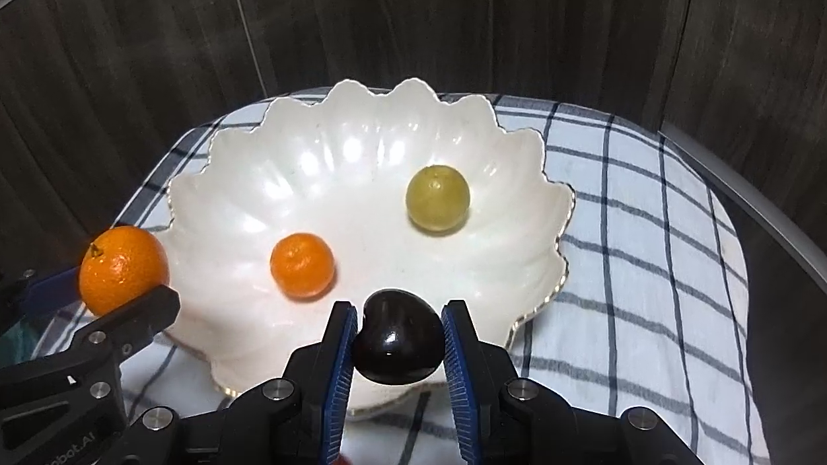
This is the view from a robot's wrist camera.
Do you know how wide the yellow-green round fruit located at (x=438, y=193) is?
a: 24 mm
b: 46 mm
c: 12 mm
b
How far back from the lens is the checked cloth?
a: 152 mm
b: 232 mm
b
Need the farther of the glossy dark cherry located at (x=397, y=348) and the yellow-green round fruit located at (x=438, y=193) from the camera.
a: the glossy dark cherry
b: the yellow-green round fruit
b
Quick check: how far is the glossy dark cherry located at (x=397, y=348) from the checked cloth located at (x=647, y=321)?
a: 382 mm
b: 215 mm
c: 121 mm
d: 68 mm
b
